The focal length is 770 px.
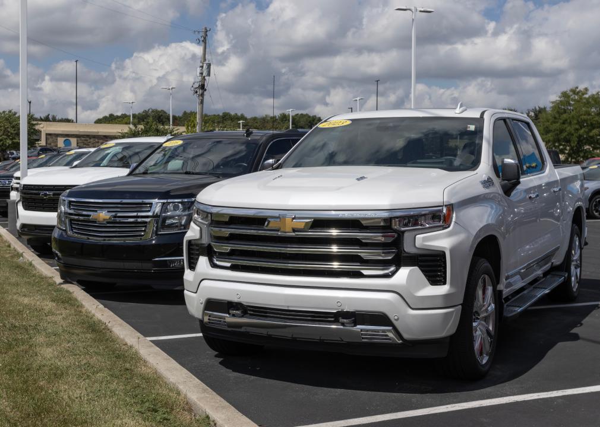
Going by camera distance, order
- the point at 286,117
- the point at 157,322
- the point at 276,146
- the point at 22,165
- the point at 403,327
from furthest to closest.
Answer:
1. the point at 286,117
2. the point at 22,165
3. the point at 276,146
4. the point at 157,322
5. the point at 403,327

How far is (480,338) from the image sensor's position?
5414mm

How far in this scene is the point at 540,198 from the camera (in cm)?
700

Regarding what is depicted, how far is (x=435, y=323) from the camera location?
4.79m

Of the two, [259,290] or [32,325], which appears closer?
[259,290]

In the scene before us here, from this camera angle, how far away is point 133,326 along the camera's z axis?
7.32 meters

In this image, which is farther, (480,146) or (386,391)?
(480,146)

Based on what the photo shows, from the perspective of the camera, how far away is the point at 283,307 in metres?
4.92

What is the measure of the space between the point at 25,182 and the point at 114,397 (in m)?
7.72

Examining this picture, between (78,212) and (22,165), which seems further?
(22,165)

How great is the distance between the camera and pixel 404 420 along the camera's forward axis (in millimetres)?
4625

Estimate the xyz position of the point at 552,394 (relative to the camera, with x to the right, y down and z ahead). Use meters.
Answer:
(1.68, 1.21, 5.11)

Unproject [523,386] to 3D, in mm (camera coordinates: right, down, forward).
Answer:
(1541, 1197, 5293)

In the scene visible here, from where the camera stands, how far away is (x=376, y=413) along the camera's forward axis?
4.74 metres

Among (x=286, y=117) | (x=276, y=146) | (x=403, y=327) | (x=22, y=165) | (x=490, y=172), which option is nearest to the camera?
(x=403, y=327)

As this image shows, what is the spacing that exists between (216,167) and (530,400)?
541 cm

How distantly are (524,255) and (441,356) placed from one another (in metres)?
1.96

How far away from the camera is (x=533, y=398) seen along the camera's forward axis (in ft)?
16.5

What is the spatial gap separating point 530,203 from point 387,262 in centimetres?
235

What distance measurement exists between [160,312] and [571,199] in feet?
14.8

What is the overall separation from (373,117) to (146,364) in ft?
9.70

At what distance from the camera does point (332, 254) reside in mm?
4871

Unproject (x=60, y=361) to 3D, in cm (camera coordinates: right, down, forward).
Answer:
(-176, 109, 567)
